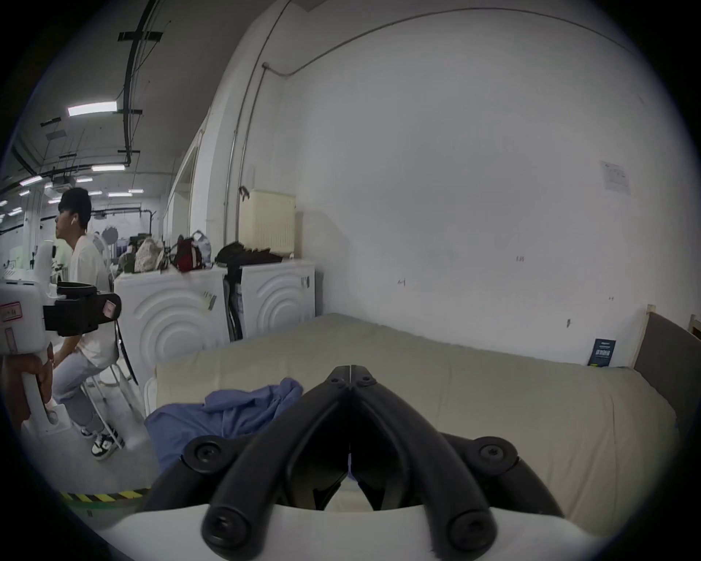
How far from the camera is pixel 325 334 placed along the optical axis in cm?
103.1

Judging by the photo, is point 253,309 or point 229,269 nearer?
point 229,269

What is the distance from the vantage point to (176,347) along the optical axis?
707mm

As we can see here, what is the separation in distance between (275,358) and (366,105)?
172.6cm

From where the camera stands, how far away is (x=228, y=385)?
1.805 ft

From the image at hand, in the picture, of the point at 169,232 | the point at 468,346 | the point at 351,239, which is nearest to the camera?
the point at 468,346

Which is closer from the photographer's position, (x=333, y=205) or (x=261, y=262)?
(x=261, y=262)

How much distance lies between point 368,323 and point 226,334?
2.682 ft

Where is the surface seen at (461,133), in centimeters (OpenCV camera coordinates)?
(62.2, -82.8, 86.2)

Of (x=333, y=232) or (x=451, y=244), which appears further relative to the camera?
(x=333, y=232)

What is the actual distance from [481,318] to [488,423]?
646 mm

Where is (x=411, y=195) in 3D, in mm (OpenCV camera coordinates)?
(351, -496, 1107)

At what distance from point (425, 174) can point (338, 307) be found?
1067 mm

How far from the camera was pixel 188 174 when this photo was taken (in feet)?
9.173

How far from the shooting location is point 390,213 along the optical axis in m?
1.203

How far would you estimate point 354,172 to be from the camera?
4.339ft

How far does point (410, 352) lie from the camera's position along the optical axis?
869 mm

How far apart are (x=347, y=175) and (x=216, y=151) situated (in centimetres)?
138.1

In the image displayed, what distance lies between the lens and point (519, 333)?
0.808 m

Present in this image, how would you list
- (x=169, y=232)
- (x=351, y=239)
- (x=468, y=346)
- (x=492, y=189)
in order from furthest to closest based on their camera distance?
(x=169, y=232) → (x=351, y=239) → (x=468, y=346) → (x=492, y=189)

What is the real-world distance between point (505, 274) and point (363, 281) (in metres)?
0.863

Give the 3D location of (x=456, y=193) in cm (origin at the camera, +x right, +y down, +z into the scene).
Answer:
(56.1, -46.5, 95.2)

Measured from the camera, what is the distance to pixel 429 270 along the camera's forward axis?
3.589 ft
